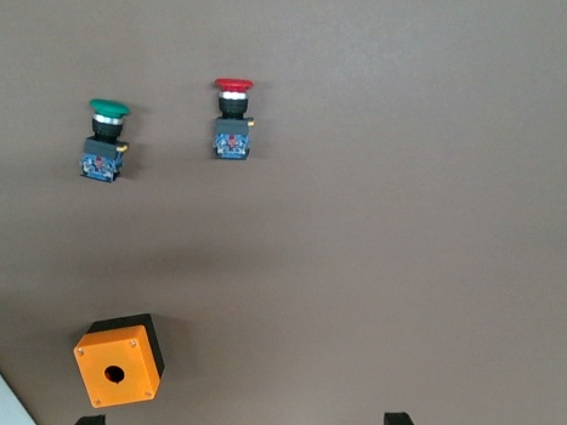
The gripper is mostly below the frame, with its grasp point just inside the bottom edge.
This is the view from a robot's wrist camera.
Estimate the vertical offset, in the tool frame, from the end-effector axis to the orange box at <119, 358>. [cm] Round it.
down 10
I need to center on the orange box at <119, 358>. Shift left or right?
left
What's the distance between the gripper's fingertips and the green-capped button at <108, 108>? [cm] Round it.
39
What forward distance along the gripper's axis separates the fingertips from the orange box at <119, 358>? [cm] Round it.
34
